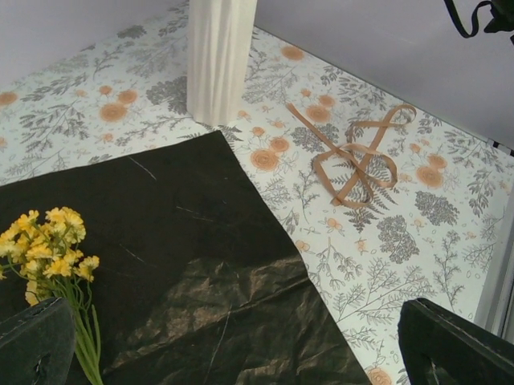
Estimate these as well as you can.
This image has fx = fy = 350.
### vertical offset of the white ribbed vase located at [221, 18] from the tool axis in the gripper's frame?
up: 8.5 cm

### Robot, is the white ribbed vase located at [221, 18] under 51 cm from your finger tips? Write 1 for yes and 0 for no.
1

